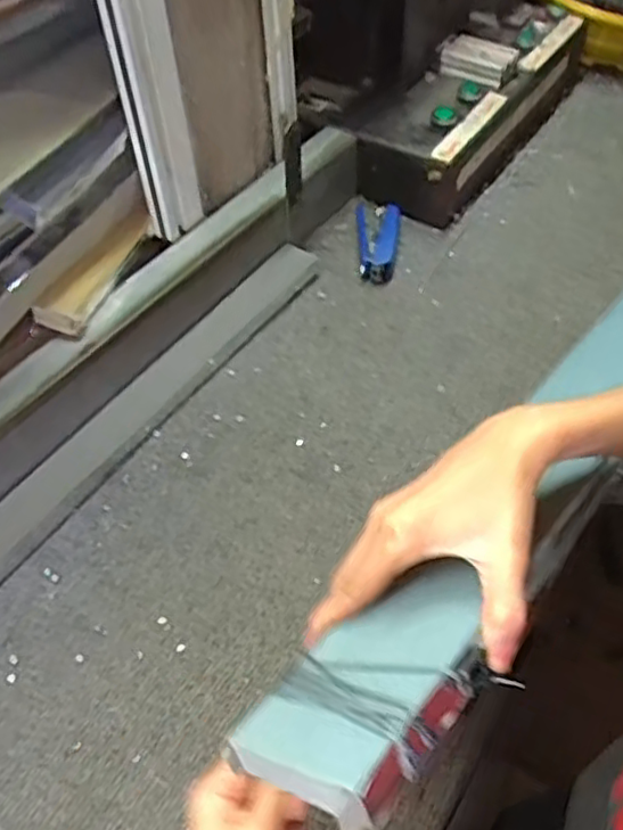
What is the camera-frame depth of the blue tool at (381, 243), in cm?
79.2
